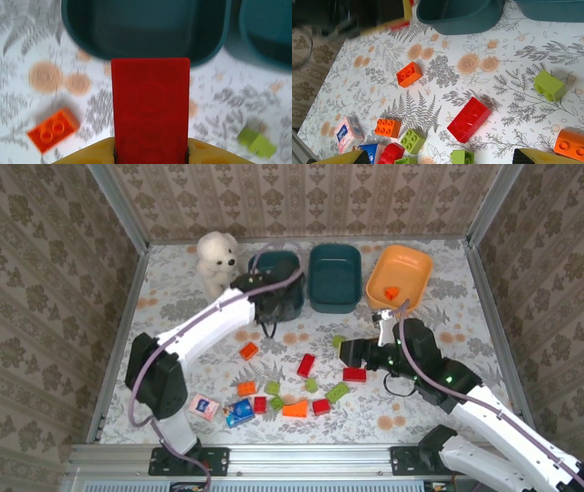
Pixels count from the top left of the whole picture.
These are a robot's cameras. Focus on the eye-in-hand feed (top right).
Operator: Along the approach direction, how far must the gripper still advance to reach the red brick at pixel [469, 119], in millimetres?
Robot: ~179 mm.
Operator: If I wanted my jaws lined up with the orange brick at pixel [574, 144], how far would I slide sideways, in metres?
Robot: Right: 0.143 m.
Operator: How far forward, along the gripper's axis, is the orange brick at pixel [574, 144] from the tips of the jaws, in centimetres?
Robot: ~9.6 cm.
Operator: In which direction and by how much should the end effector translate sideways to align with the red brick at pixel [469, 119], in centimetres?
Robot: Right: 4.5 cm.
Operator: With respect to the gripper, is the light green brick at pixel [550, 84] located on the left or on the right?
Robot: Right.
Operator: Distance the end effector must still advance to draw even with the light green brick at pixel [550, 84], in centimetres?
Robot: ~15.3 cm.
